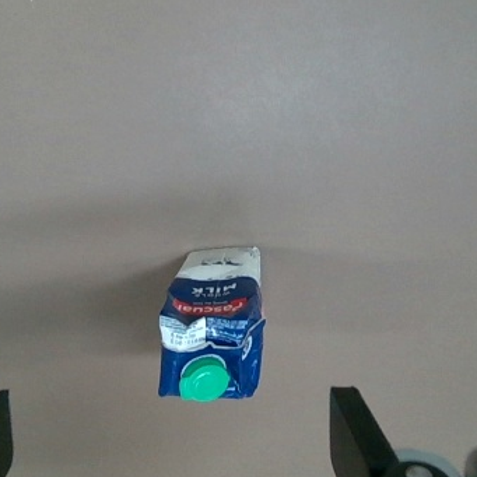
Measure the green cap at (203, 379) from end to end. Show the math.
Actual size: about 3.3 cm
Opposite edges: (181, 379), (228, 379)
Size in the image = 228 - 181 = 47 px
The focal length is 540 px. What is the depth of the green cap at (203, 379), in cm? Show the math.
Distance = focal length * actual size / size in the image = 540 * 3.3 / 47 = 37.9 cm
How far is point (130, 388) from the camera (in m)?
0.585
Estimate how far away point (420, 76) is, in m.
0.542
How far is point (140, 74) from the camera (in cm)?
54.4
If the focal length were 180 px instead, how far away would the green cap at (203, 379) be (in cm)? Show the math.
Distance = focal length * actual size / size in the image = 180 * 3.3 / 47 = 12.6 cm
